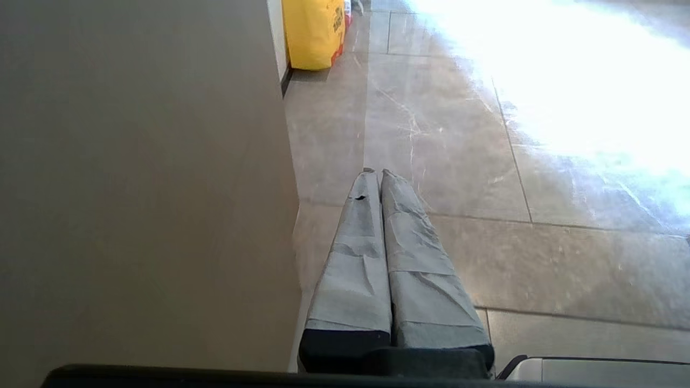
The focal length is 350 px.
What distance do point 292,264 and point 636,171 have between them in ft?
3.482

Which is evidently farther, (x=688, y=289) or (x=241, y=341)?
(x=688, y=289)

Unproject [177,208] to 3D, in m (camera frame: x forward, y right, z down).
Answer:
(0.256, -0.122, 0.007)

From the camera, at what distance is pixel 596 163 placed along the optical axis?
1.058 m

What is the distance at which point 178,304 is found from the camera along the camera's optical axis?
0.871ft

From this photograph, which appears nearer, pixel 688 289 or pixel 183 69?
pixel 183 69

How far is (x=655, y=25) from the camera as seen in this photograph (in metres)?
1.649

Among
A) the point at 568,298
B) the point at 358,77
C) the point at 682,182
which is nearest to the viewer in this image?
the point at 568,298

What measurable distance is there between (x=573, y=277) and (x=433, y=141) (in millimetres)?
541

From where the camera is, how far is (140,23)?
0.670 feet

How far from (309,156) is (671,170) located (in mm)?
1090

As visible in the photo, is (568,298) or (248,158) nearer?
(248,158)

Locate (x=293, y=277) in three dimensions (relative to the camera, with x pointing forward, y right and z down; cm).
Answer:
(69.0, -9.9, 15.4)

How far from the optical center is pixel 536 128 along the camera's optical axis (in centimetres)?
116.2

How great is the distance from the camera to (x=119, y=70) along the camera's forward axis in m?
0.189

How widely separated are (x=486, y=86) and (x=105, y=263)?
139.6cm

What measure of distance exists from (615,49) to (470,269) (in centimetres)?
138.3

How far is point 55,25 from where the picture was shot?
150 mm

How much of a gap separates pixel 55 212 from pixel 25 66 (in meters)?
0.061

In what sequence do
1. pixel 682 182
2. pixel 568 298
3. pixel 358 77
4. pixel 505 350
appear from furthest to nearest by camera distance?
pixel 358 77
pixel 682 182
pixel 568 298
pixel 505 350

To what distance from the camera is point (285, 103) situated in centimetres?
125.9

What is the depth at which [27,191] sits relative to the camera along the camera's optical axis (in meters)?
0.142

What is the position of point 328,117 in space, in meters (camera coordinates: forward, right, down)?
(1.203, -0.053, -0.283)
